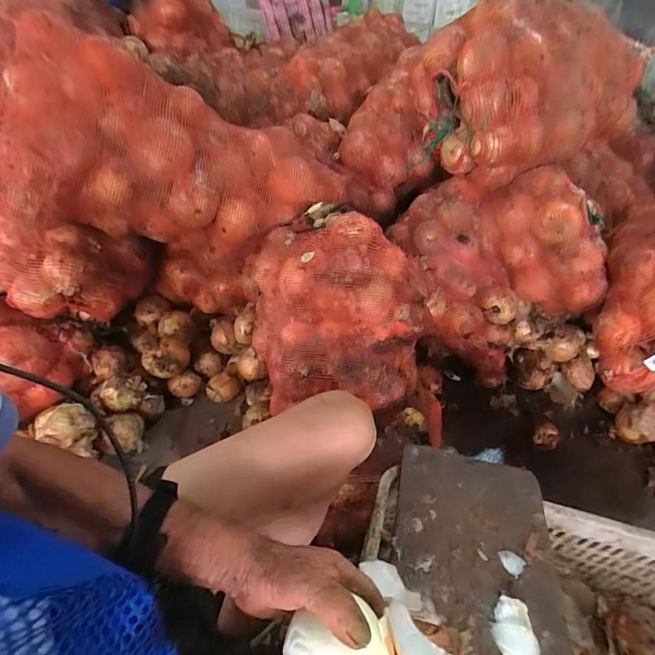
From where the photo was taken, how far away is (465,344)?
943 mm

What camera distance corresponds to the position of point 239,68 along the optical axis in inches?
44.84

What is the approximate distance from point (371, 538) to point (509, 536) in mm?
175

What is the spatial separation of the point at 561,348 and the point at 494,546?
67.2 cm

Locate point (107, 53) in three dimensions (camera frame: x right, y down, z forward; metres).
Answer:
(-0.373, -0.467, 0.647)

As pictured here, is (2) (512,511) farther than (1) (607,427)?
No

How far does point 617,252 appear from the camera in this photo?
77.4 cm

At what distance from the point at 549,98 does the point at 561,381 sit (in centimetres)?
67.4

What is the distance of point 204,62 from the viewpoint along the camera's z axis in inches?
44.32

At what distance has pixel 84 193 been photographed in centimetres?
67.8

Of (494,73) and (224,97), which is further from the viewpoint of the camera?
(224,97)

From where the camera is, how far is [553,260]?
76.2 cm

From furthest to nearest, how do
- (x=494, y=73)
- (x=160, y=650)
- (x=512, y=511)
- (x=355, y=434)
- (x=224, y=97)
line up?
(x=224, y=97)
(x=494, y=73)
(x=512, y=511)
(x=355, y=434)
(x=160, y=650)

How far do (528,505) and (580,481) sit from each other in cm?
45.8

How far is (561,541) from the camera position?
1.845 ft

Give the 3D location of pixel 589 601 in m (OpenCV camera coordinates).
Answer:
(0.424, 0.442, 0.612)

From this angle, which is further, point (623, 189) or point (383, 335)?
point (623, 189)

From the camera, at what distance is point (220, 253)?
0.815m

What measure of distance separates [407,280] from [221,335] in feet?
1.520

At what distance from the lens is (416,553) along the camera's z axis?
46.9cm

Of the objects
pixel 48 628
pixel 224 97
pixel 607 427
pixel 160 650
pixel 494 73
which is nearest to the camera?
pixel 48 628

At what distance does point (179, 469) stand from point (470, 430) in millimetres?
739

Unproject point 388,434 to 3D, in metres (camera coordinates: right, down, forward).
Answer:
(0.114, 0.200, 0.713)
